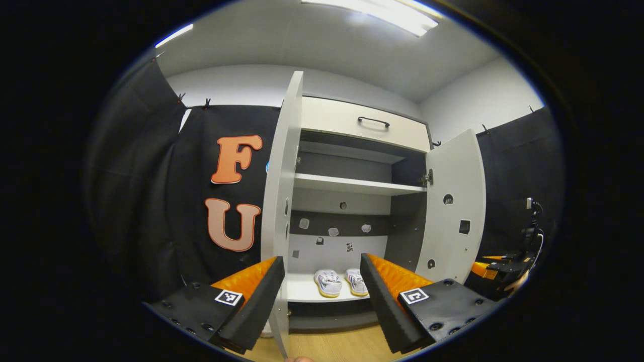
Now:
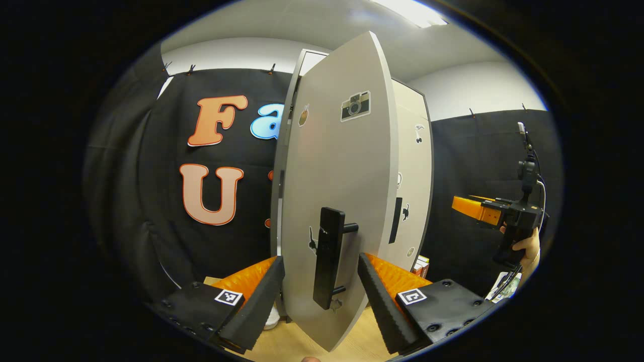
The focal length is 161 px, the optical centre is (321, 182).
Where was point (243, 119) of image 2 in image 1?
[259, 160]
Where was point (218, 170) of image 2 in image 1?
[238, 206]
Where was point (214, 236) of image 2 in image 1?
[235, 261]
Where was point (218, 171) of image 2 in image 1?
[238, 207]
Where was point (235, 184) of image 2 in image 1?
[253, 219]
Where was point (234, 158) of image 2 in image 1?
[252, 196]
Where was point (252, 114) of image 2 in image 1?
[267, 155]
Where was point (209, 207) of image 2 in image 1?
[230, 236]
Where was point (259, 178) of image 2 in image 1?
hidden
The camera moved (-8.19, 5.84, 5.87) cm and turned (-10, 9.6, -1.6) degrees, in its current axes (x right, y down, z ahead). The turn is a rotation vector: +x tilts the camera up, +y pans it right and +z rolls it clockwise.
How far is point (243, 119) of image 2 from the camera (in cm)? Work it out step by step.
Match in image 1: (259, 160)
Lens distortion: too large to triangulate
Estimated depth ≈ 64.1 cm
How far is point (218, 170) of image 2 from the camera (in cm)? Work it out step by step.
Match in image 1: (238, 206)
Lens distortion: too large to triangulate
Estimated depth ≈ 60.7 cm
